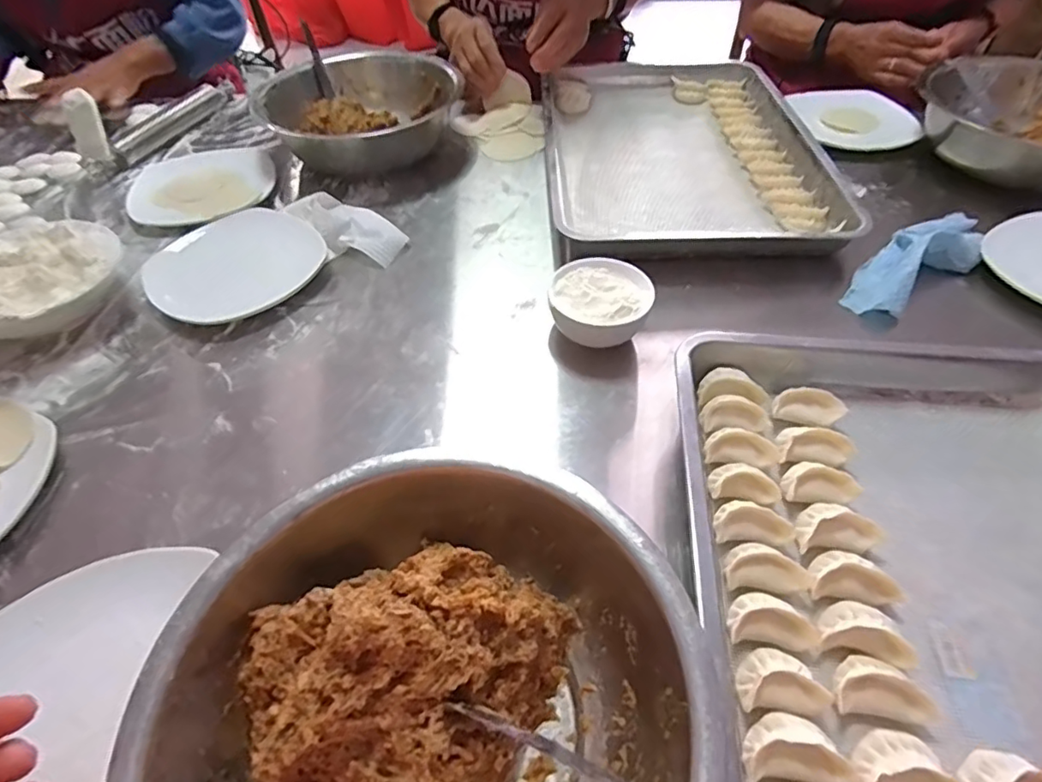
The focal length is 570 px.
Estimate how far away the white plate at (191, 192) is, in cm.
73.2
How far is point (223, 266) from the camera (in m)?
0.60
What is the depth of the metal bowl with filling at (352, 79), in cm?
78.7
